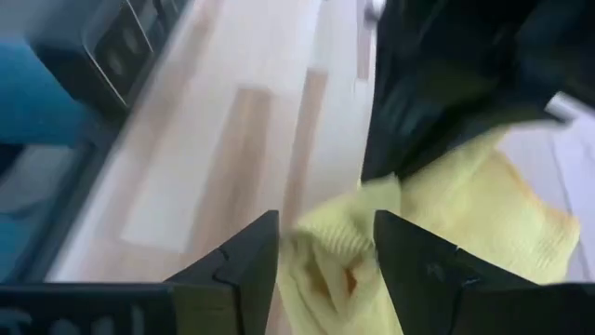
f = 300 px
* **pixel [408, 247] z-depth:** 0.080 m
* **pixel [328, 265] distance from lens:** 0.131 m
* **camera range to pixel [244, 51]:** 0.222 m
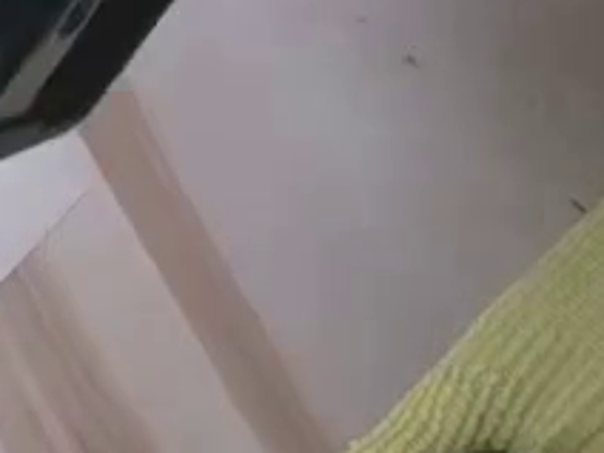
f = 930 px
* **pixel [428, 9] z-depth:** 0.140 m
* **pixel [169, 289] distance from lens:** 0.147 m
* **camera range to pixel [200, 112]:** 0.157 m
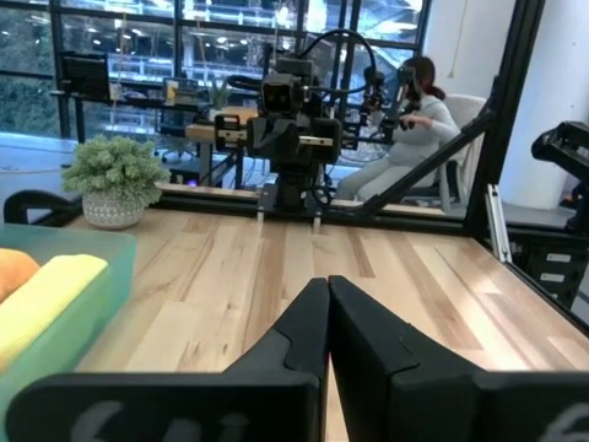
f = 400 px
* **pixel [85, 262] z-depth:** 0.366 m
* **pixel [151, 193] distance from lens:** 0.637 m
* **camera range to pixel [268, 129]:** 0.563 m
